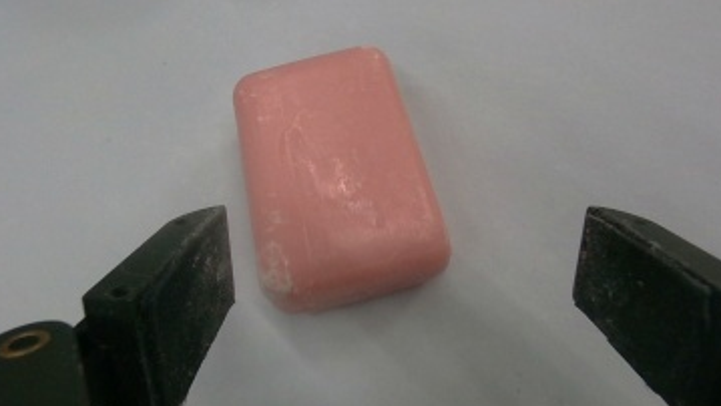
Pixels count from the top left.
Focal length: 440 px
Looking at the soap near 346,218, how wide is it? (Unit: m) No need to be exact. 0.05
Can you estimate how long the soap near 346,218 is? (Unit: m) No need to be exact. 0.07
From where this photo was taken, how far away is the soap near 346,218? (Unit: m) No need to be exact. 0.12
